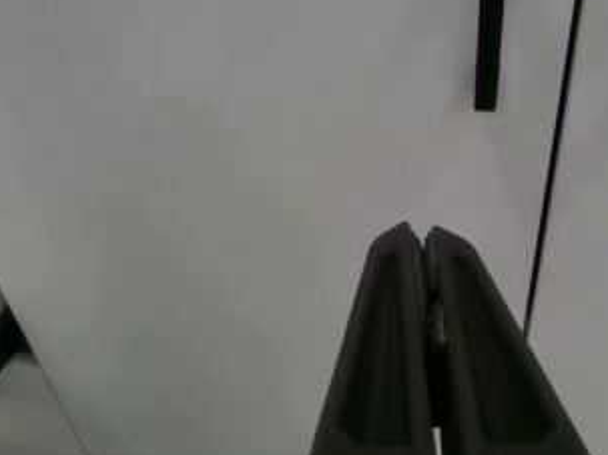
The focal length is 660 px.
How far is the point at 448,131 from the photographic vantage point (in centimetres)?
33.9

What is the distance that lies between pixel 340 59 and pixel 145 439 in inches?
15.86

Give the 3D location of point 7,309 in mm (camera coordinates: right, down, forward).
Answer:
(-228, 65, 534)

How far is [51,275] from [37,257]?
1.7cm

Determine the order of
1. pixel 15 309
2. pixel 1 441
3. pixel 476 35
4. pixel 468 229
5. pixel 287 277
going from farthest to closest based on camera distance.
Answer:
pixel 1 441, pixel 15 309, pixel 287 277, pixel 468 229, pixel 476 35

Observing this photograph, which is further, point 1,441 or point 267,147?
point 1,441

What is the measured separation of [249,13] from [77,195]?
6.91 inches

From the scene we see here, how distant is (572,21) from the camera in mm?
295

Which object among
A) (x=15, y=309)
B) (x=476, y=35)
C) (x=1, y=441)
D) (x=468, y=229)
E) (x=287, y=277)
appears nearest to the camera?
(x=476, y=35)

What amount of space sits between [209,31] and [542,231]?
209 mm

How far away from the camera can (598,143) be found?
322 mm

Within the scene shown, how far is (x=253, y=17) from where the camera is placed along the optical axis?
0.331 m

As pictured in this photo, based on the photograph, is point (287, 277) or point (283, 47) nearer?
point (283, 47)

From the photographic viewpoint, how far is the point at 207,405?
0.533m

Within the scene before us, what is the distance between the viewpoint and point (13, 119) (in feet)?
1.338

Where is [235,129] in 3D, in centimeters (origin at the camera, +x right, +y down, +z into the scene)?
(-3.6, -5.3, 37.2)

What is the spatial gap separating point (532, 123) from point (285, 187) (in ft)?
0.467

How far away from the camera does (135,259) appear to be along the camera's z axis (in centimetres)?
45.2

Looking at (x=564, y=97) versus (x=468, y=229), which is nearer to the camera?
(x=564, y=97)

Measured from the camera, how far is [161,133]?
387 mm

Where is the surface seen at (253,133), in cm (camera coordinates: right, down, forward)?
(-2.7, -5.1, 37.1)

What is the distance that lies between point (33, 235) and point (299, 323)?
188 mm

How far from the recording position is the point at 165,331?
0.489 meters
